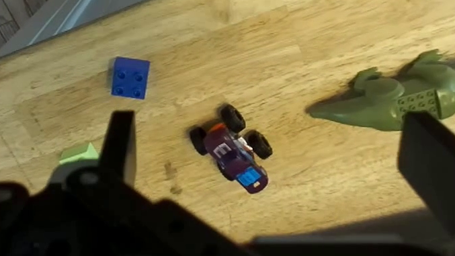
width of the blue block in scene ... 31mm
the blue block depth value ... 440mm
sensor-to-elongated green toy animal distance ... 412mm
